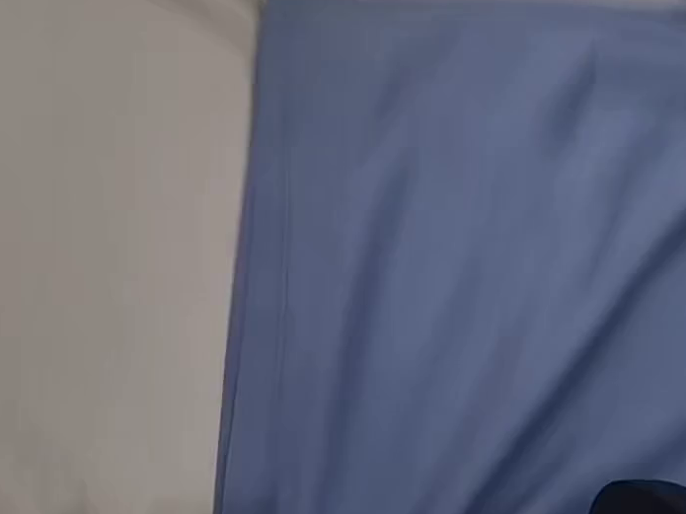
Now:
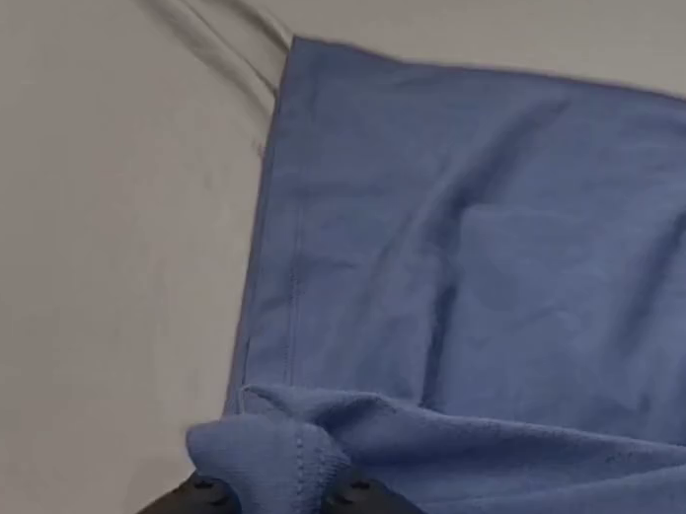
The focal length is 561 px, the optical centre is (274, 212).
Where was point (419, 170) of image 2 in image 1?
[391, 64]
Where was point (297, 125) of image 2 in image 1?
[287, 45]
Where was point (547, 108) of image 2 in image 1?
[492, 11]
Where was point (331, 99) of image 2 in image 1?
[311, 23]
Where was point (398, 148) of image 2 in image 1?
[372, 51]
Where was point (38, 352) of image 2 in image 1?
[105, 230]
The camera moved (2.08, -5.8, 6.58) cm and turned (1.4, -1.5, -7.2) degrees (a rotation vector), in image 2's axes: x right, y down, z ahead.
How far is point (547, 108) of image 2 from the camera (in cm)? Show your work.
Same point in image 1: (492, 11)
Lens distortion: too large to triangulate
Estimated depth ≈ 34.7 cm
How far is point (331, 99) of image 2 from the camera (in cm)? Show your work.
Same point in image 1: (311, 23)
Lens distortion: too large to triangulate
Estimated depth ≈ 35.8 cm
